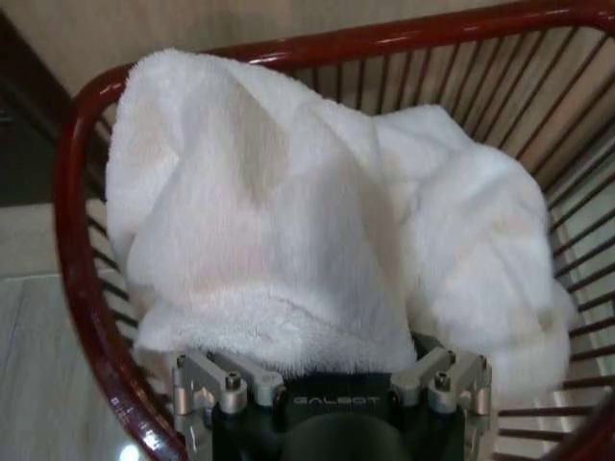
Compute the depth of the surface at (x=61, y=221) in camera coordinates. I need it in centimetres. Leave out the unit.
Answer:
20.1
